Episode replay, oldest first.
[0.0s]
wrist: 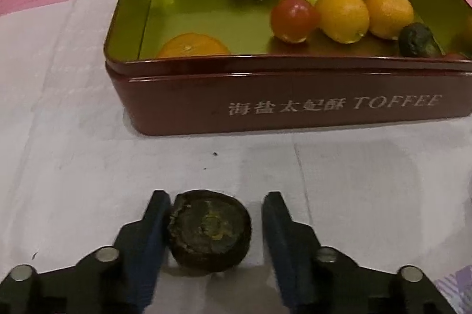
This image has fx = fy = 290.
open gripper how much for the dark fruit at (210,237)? The width of the dark fruit at (210,237) is 1.2 inches.
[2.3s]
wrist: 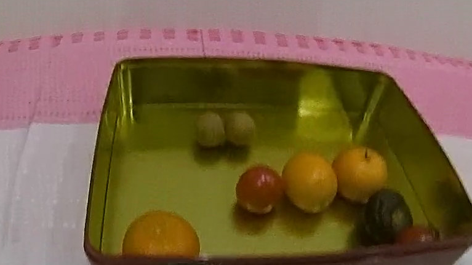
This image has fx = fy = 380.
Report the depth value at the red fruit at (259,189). The image puts the red fruit at (259,189) at a depth of 9.0 inches.
